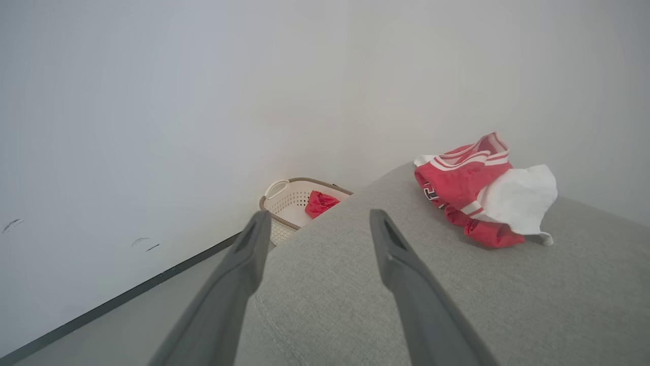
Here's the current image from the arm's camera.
Measured from the camera, the point at (297, 254) is 0.296 metres away.
The point at (337, 74) and the point at (504, 326) differ in depth, and the closer of them is the point at (504, 326).
Of the point at (583, 278) and the point at (349, 180), the lower depth value goes to the point at (583, 278).
